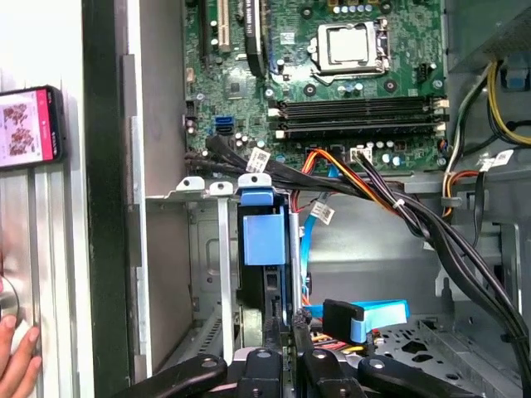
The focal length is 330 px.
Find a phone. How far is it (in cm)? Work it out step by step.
Pixel: (31, 112)
Edges: (32, 88), (32, 166)
Span in the image = 166 - 88 = 78 px
Real span ≈ 7.9 cm
Distance = focal length × real span / span in the image = 330 × 7.9 / 78 = 33.4 cm
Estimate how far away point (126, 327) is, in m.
0.160
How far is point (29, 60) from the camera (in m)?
0.346
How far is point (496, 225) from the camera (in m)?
0.303
